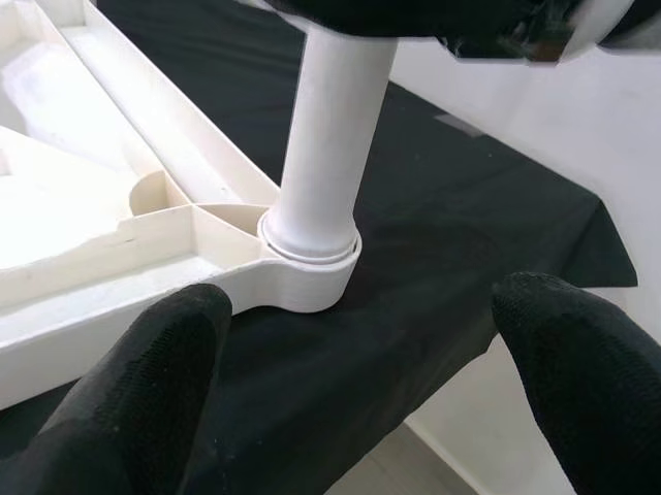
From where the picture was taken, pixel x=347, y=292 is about 255 mm away.
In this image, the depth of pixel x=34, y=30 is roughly 403 mm.
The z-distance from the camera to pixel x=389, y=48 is 166 mm.
